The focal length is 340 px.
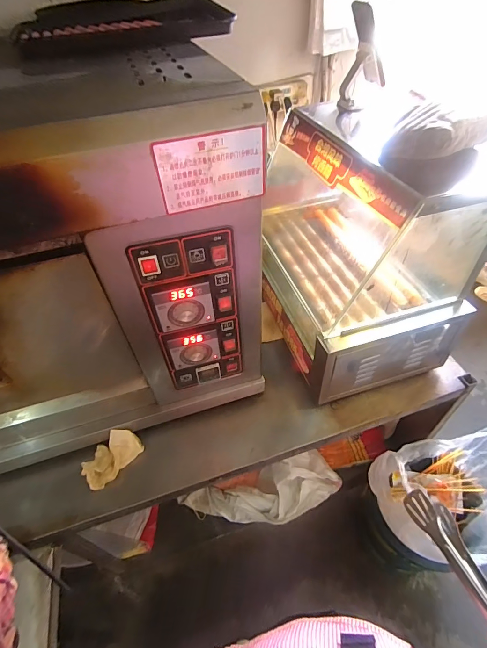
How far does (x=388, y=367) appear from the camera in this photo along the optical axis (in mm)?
771

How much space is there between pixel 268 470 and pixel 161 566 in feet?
1.53

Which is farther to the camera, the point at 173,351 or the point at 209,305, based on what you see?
the point at 173,351

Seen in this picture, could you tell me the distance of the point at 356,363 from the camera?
0.70m

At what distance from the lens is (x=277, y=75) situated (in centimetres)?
115.0

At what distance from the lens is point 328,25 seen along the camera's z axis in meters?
1.00

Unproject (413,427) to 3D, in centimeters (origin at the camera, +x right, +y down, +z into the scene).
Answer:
(59.4, 36.3, 118.8)

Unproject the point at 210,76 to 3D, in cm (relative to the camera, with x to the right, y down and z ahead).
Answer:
(-4.2, -31.1, 42.7)

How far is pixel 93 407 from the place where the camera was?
28.68 inches

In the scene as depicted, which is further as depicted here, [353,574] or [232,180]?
[353,574]

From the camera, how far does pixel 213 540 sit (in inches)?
47.45

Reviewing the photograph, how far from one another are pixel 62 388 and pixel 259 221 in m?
0.51

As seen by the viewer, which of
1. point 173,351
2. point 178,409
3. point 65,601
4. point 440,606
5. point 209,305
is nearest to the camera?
point 209,305

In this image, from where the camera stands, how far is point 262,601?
114.5 cm

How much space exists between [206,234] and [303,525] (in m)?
1.17

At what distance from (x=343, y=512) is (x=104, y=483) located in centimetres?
88.9

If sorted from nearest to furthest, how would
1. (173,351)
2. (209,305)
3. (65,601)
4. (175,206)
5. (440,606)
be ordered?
(175,206)
(209,305)
(173,351)
(65,601)
(440,606)

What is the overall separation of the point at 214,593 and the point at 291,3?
6.216ft

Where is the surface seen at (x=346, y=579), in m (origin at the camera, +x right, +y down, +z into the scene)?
(0.345, 0.857, 1.135)

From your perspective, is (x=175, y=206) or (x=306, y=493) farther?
(x=306, y=493)

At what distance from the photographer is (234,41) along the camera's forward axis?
1.06 m

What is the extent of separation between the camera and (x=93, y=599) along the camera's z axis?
1.00 meters

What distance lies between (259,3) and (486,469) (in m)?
1.51
